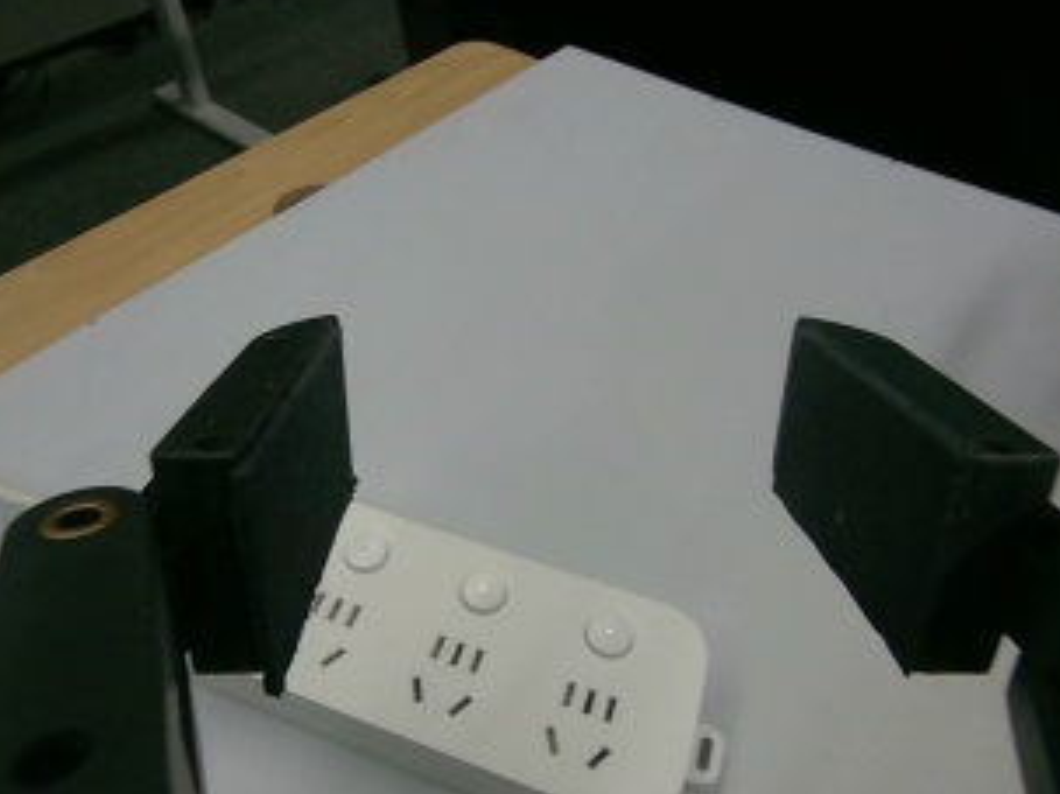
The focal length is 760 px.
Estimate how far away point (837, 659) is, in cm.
26.3
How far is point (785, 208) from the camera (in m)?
0.435
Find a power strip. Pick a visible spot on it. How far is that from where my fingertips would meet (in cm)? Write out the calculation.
Where the fingertips would meet: pixel (544, 373), depth ≈ 10.8 cm
Power strip: pixel (488, 669), depth ≈ 23.0 cm
Ahead = object depth - fingertip depth = 23.0 - 10.8 = 12.2 cm
Right of the fingertips ≈ -1.2 cm
Down from the fingertips ≈ 8.5 cm
Total distance = √(ahead² + right² + down²) = √(12.2² + (-1.2)² + 8.5²) = 14.9 cm
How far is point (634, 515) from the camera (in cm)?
30.1
